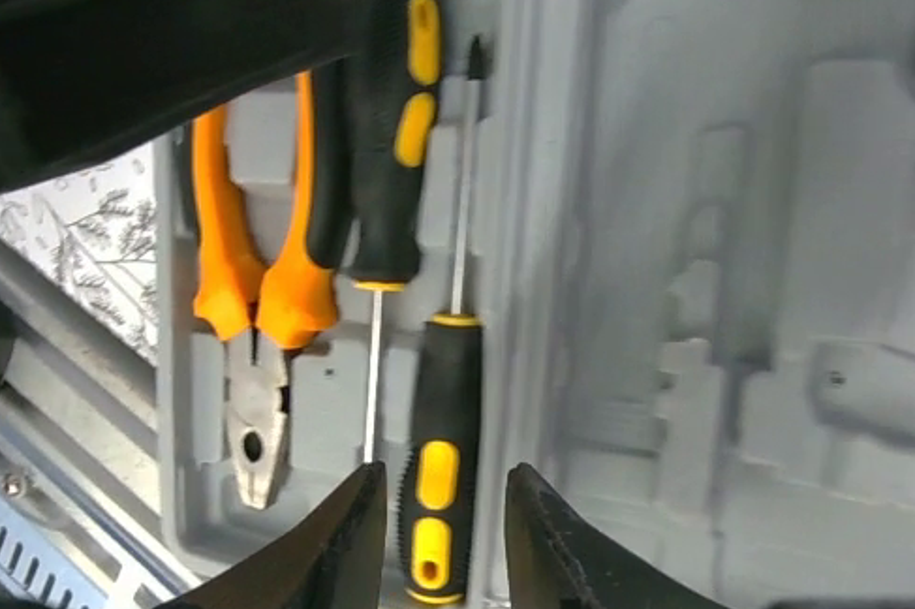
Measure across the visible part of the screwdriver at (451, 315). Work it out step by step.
Actual size ≈ 15.6 cm
Edges: (430, 602), (472, 39)
Apparent size = √((472 − 430)² + (602 − 39)²) = 565 px
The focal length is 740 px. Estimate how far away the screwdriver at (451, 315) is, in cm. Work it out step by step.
Distance = focal length × actual size ÷ apparent size = 740 × 15.6 ÷ 565 = 20.4 cm
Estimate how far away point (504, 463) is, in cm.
20.6
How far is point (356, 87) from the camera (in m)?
0.195
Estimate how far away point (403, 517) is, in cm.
21.5
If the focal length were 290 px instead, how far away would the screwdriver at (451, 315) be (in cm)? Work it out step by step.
Distance = focal length × actual size ÷ apparent size = 290 × 15.6 ÷ 565 = 8.0 cm
